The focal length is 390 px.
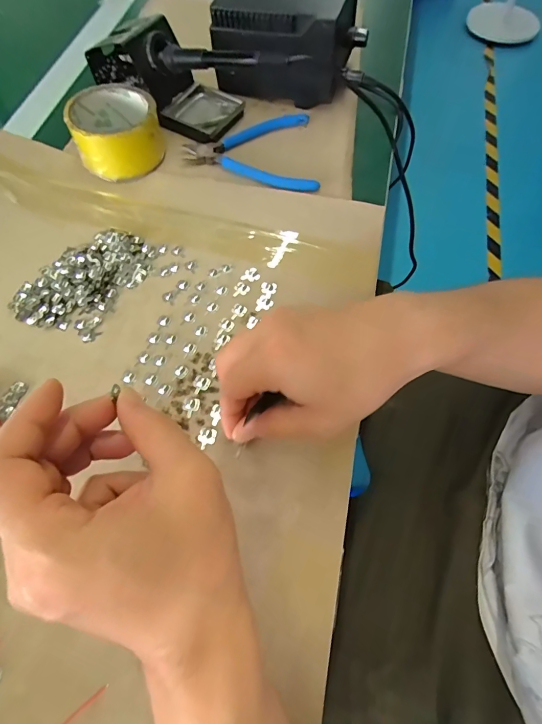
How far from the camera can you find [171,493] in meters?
0.160

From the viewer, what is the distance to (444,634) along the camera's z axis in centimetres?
33.9

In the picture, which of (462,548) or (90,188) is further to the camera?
(90,188)

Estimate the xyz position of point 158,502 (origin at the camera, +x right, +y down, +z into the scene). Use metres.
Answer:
(-0.045, 0.057, 0.156)

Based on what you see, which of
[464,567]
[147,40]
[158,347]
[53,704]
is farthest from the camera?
[147,40]

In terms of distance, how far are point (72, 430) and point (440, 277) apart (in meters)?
1.549

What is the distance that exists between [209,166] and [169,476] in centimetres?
35.2

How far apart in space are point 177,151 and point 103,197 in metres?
0.096

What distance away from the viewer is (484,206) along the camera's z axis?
4.742 ft

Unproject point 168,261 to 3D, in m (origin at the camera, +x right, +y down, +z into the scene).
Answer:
(-0.094, -0.093, 0.355)

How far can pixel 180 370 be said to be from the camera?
308 millimetres

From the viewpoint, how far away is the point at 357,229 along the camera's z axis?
37.7 centimetres

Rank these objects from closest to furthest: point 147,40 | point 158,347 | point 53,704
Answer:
1. point 53,704
2. point 158,347
3. point 147,40

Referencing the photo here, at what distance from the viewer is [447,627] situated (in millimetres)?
341

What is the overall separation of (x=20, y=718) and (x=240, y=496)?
0.556 feet

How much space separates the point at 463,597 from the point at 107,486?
33.0cm

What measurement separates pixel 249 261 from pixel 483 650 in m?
0.397

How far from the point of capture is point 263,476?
274 millimetres

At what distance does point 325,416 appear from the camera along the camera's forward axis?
0.230m

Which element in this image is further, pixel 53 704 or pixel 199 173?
pixel 199 173

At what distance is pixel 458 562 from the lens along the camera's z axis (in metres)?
0.354

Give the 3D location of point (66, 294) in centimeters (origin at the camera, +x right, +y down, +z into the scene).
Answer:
(-17.8, -5.9, 33.5)

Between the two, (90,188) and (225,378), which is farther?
(90,188)
